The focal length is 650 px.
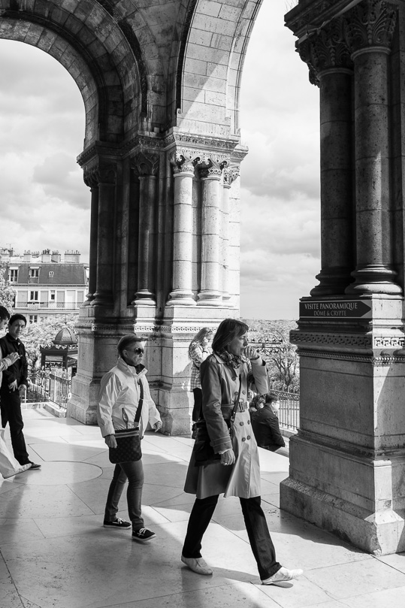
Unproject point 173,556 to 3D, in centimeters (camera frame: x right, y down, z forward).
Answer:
(-23, 197, 524)

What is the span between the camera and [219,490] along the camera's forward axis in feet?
15.2

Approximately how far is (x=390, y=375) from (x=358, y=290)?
790mm

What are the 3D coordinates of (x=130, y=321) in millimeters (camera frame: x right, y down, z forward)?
(-1344, 315, 12101)

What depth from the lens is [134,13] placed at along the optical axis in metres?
11.6

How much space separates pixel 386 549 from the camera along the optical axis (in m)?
5.45

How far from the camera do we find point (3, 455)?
7420mm

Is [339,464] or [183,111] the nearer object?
[339,464]

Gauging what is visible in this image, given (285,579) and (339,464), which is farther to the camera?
(339,464)

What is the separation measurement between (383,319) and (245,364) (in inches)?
64.0

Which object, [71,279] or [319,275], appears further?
[71,279]

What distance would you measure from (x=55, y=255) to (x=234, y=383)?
76.4 metres

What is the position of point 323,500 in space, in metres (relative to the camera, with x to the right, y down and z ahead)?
(1.08, 1.76, 6.02)

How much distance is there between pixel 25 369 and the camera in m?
8.27

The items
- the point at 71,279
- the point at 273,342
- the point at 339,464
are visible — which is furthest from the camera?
the point at 71,279

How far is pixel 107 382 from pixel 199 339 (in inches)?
190

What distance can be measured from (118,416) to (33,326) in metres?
48.0

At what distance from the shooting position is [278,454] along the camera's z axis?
31.5 ft

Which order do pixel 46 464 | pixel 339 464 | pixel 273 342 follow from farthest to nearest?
pixel 273 342 > pixel 46 464 > pixel 339 464

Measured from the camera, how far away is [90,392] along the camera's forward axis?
477 inches

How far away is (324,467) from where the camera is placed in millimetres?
6149

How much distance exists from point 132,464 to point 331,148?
11.7 feet

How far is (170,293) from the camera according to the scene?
11.6 m
